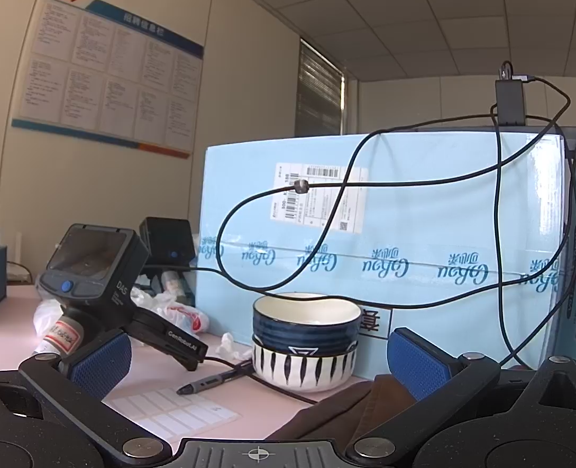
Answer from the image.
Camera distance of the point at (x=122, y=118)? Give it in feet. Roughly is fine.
6 feet
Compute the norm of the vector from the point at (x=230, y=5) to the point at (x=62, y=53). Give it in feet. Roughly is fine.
5 feet
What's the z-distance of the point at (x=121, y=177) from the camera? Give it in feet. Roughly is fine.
6 feet
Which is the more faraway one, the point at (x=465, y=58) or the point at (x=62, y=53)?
the point at (x=465, y=58)
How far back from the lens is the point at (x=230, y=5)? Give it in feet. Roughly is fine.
8 feet
